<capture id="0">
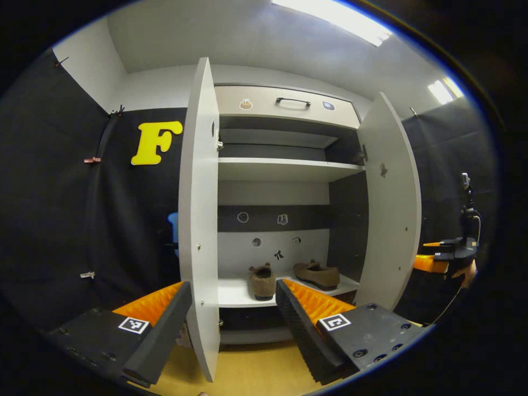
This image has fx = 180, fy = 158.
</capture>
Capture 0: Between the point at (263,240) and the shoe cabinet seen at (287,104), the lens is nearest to the shoe cabinet seen at (287,104).
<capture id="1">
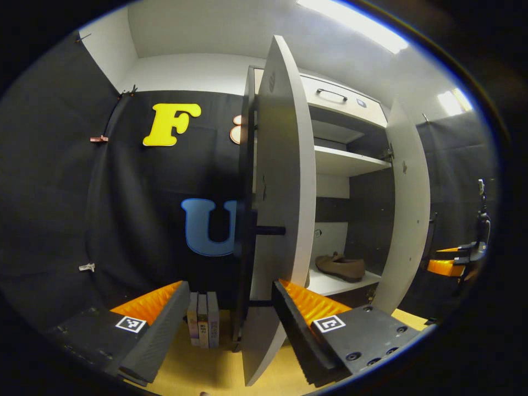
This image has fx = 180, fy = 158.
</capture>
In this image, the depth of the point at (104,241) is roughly 59.9 cm.
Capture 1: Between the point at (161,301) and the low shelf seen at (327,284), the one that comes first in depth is the point at (161,301).
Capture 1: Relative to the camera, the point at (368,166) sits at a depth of 57.3 cm.
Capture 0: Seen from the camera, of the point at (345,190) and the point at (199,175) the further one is the point at (345,190).
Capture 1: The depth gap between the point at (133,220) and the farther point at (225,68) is 29.5 cm.
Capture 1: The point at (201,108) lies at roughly 87.8 cm from the camera.
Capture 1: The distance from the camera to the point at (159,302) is 8.6 cm.
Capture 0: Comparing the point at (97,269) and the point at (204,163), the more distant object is the point at (97,269).
